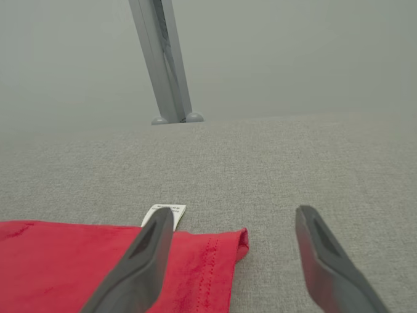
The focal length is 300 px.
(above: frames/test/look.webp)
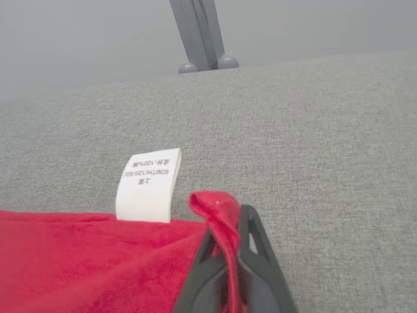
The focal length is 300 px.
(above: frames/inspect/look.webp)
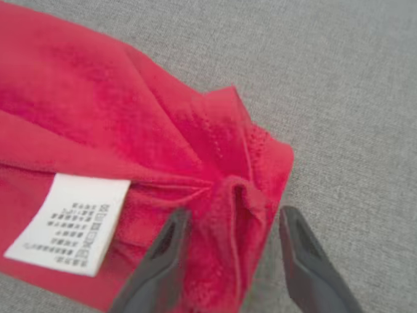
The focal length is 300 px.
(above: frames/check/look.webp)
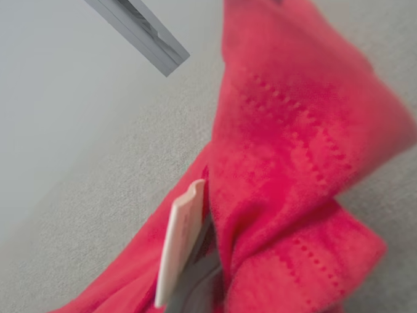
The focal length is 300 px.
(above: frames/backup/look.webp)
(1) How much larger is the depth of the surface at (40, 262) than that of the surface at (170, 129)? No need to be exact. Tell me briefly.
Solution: Something like 4 centimetres.
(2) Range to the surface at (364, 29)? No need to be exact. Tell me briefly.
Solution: 16 centimetres or so.
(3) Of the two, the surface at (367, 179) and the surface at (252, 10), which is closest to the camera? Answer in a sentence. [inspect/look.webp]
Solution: I'd say the surface at (367, 179).
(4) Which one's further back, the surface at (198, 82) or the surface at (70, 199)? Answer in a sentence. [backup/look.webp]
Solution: It's the surface at (70, 199).
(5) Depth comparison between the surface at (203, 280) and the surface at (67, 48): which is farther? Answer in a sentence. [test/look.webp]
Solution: It's the surface at (67, 48).
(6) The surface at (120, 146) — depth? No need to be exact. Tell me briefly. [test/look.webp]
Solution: Somewhere near 35 centimetres.
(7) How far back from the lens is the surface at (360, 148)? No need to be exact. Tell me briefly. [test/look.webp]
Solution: Roughly 28 centimetres.
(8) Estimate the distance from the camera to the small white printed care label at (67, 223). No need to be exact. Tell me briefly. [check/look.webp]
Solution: Depth: 9 centimetres.
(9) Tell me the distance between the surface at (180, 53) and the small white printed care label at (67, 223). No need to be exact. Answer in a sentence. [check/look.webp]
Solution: That's roughly 9 centimetres.
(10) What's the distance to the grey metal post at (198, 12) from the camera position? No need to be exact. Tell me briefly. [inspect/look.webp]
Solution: About 51 centimetres from the camera.
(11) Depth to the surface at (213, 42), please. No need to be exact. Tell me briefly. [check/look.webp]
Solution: Roughly 15 centimetres.
